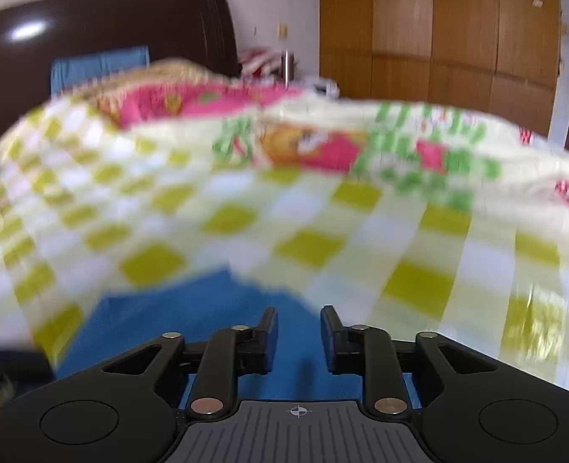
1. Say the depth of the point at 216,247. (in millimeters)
316 mm from the camera.
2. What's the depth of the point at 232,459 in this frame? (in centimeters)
Estimated at 4.3 cm.
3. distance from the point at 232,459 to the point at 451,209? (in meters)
roughly 0.358 m
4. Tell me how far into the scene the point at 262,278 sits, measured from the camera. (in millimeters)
It's 273 mm away.
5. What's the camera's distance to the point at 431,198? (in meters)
It's roughly 0.347 m from the lens.
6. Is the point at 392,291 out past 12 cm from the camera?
yep
